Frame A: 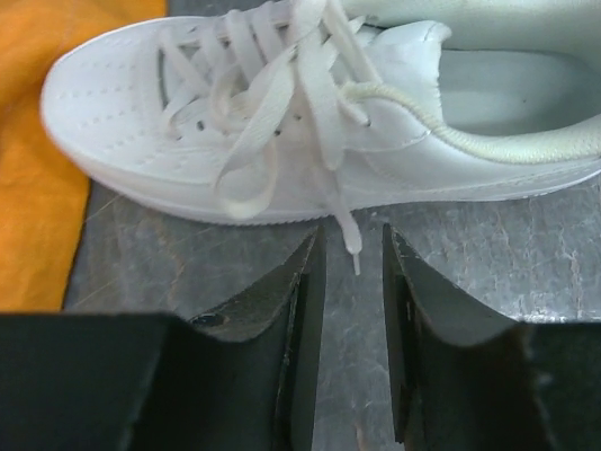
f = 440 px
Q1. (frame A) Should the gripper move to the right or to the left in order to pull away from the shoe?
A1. left

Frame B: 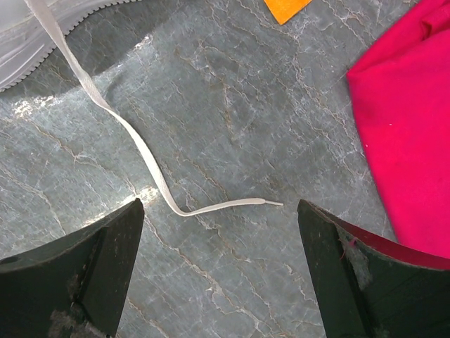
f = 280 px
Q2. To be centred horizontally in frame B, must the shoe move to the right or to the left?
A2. right

